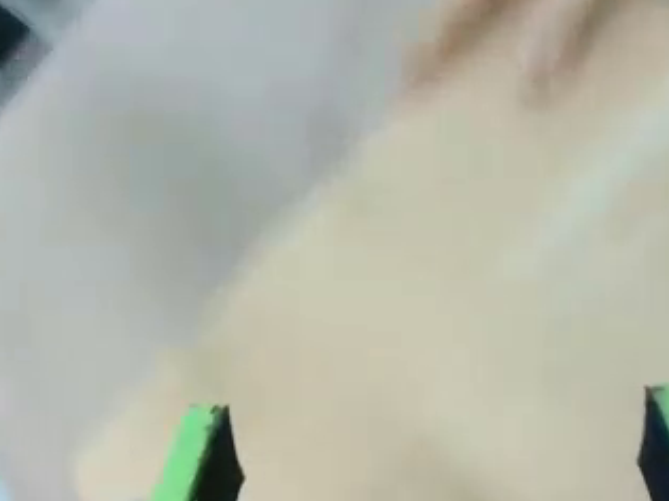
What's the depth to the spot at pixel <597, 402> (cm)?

25.9

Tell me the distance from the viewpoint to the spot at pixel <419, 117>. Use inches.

13.2

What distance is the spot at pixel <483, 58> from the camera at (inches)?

13.0

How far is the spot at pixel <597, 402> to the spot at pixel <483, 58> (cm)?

15.9

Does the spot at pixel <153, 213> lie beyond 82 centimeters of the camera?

no

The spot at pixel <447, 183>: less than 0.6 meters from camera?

yes

